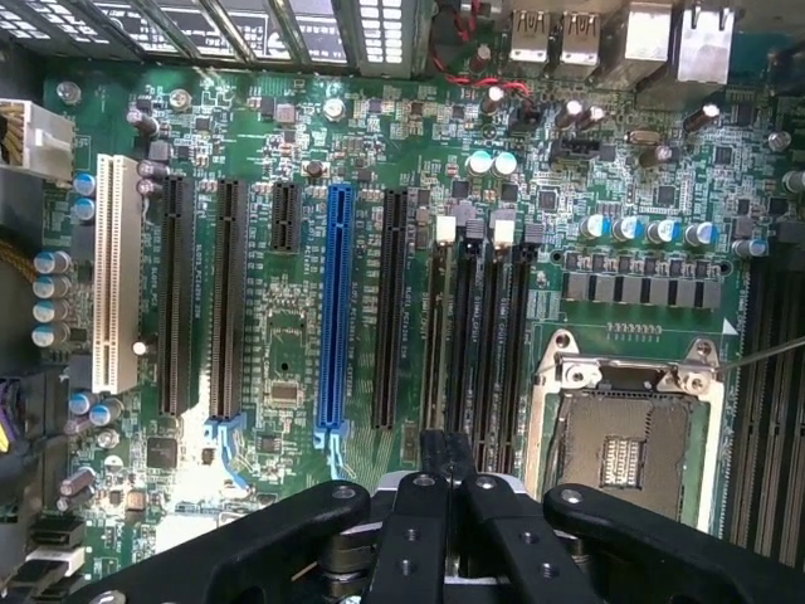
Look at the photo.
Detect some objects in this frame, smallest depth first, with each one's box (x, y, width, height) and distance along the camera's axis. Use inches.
1. white PCI slot: [92, 154, 50, 240]; 6.8 in
2. cylindrical capacitor: [479, 86, 27, 30]; 6.9 in
3. cylindrical capacitor: [126, 108, 34, 28]; 6.9 in
4. cylindrical capacitor: [682, 103, 39, 30]; 6.9 in
5. black PCIe slot: [157, 176, 38, 239]; 7.0 in
6. cylindrical capacitor: [492, 151, 25, 28]; 7.0 in
7. cylindrical capacitor: [465, 151, 28, 26]; 7.1 in
8. black PCIe slot: [210, 179, 38, 240]; 7.1 in
9. black PCIe slot: [372, 189, 37, 240]; 7.1 in
10. cylindrical capacitor: [33, 250, 39, 24]; 7.1 in
11. cylindrical capacitor: [33, 276, 37, 23]; 7.1 in
12. cylindrical capacitor: [639, 145, 34, 24]; 7.1 in
13. cylindrical capacitor: [33, 298, 36, 25]; 7.1 in
14. cylindrical capacitor: [31, 322, 39, 27]; 7.1 in
15. cylindrical capacitor: [647, 219, 32, 26]; 7.1 in
16. cylindrical capacitor: [579, 214, 29, 25]; 7.2 in
17. cylindrical capacitor: [684, 221, 33, 26]; 7.2 in
18. cylindrical capacitor: [732, 239, 35, 19]; 7.2 in
19. cylindrical capacitor: [88, 398, 35, 29]; 7.2 in
20. cylindrical capacitor: [59, 467, 37, 30]; 7.5 in

